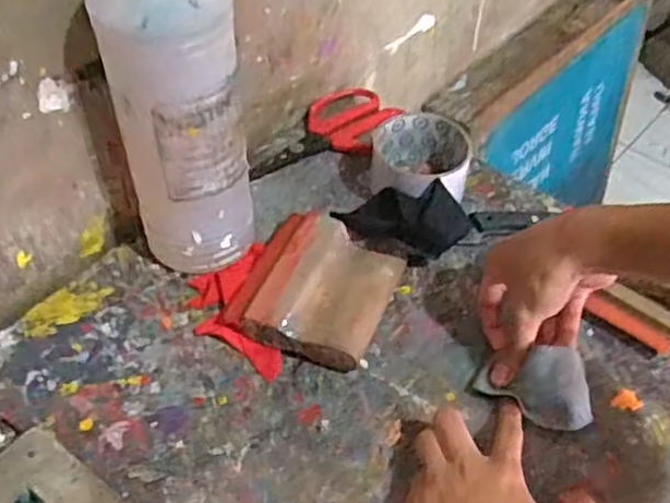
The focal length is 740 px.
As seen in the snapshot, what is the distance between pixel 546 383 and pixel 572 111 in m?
0.667

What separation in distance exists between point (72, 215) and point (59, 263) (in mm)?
39

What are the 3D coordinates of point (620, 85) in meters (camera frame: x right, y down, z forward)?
(0.440, -0.251, 1.155)

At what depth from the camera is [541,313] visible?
1.584 feet

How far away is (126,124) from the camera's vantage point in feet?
1.659

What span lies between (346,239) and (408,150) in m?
0.134

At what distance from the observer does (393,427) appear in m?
0.503

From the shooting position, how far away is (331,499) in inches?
18.21

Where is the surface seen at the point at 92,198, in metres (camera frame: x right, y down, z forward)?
(-0.177, -0.036, 0.573)

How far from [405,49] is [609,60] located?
416 mm

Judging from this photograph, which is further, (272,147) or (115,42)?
(272,147)

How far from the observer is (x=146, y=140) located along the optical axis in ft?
1.638

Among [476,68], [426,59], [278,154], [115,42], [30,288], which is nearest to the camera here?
[115,42]

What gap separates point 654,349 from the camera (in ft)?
1.789

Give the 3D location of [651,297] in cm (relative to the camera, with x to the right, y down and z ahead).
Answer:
(23.9, 3.5, 54.3)

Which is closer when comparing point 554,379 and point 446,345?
point 554,379

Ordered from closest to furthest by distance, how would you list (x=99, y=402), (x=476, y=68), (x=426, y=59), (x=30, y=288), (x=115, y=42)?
(x=115, y=42), (x=99, y=402), (x=30, y=288), (x=426, y=59), (x=476, y=68)

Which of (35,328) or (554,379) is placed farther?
(35,328)

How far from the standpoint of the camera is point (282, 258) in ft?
1.896

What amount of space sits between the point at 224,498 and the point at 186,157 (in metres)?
0.222

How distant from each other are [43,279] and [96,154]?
102 mm

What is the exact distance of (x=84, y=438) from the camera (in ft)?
1.614

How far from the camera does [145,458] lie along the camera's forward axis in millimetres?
482
